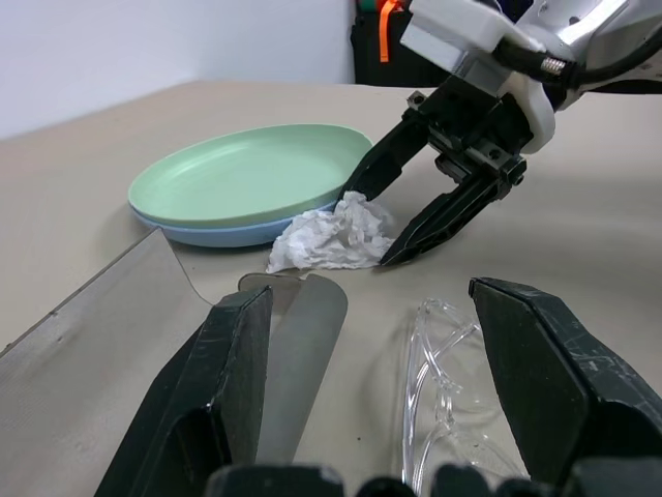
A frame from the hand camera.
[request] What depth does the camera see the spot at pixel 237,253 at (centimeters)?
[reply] About 27.2 cm.
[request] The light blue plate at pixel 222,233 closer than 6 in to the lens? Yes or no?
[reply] No.
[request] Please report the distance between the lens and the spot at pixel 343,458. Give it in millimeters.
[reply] About 151 mm.
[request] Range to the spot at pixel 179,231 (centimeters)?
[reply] About 27.0 cm.
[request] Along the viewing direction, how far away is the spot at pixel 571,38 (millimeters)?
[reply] About 202 mm.
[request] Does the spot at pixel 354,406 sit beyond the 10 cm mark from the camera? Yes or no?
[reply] Yes.
